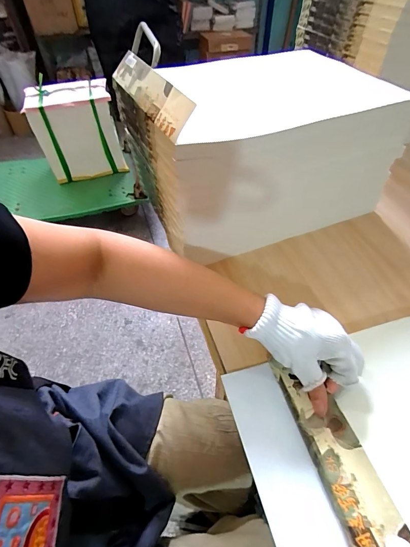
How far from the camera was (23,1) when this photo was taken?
195.9 cm

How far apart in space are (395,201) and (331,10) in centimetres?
41.3

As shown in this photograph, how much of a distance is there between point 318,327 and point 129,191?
4.981 ft

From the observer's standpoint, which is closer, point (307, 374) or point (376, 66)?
point (307, 374)

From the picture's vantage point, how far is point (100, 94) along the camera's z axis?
151.0 cm

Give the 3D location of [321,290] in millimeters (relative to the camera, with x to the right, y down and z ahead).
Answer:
(171, 25, 458)

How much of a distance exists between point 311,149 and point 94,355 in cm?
115.0

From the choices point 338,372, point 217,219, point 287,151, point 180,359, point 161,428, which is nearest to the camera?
point 338,372

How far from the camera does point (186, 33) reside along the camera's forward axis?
2345 millimetres

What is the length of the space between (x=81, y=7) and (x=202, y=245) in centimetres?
242.5

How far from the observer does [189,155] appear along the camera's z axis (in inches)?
13.50

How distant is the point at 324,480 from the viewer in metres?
0.30

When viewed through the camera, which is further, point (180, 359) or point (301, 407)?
point (180, 359)

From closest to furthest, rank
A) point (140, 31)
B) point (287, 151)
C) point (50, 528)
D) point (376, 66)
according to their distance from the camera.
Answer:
1. point (50, 528)
2. point (287, 151)
3. point (376, 66)
4. point (140, 31)

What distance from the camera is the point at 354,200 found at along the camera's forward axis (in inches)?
21.36

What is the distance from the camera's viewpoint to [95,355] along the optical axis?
1269 millimetres

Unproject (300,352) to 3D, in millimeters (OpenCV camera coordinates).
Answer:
(100, 82, 327)

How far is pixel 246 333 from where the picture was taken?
343mm

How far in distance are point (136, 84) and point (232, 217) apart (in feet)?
0.71

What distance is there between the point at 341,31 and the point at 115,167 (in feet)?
4.41

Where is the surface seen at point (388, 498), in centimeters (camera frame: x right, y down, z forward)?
(16.1, 19.7, 27.4)

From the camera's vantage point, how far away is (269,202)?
17.27 inches

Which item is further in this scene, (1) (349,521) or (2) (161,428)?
(2) (161,428)
